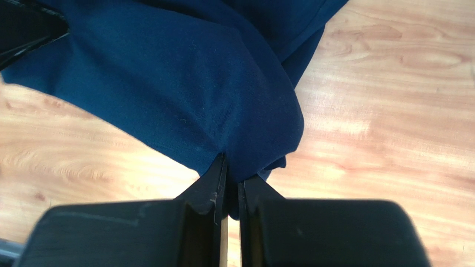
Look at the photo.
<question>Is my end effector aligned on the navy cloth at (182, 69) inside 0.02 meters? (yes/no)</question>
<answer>No</answer>
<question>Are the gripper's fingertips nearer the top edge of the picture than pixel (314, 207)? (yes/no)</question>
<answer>Yes</answer>
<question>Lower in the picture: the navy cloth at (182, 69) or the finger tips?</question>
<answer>The finger tips</answer>
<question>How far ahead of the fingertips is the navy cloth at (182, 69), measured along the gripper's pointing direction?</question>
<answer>Around 4.1 centimeters</answer>
